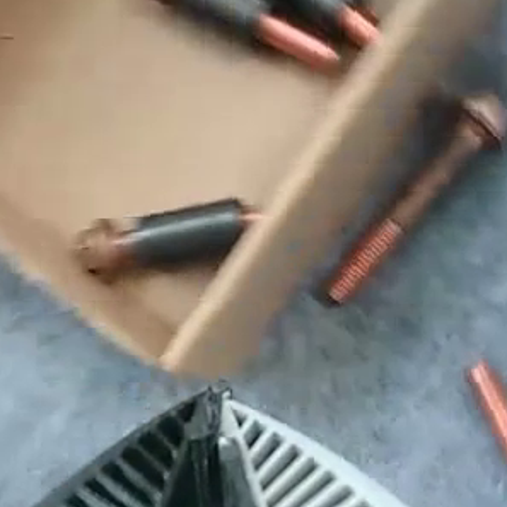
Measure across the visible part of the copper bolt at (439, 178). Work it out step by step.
Physical span ≈ 7.2 cm
Edges: (346, 301), (499, 99)
Span in pixels = √((499 − 346)² + (301 − 99)²) = 253 px
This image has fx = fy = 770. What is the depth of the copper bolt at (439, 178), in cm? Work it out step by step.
Distance from the camera = focal length × physical span ÷ span in pixels = 770 × 7.2 ÷ 253 = 21.9 cm
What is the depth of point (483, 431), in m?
0.220
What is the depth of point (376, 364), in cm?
23.2
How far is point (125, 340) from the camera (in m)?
0.205
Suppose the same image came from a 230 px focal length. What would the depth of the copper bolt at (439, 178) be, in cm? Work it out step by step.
Distance from the camera = focal length × physical span ÷ span in pixels = 230 × 7.2 ÷ 253 = 6.5 cm
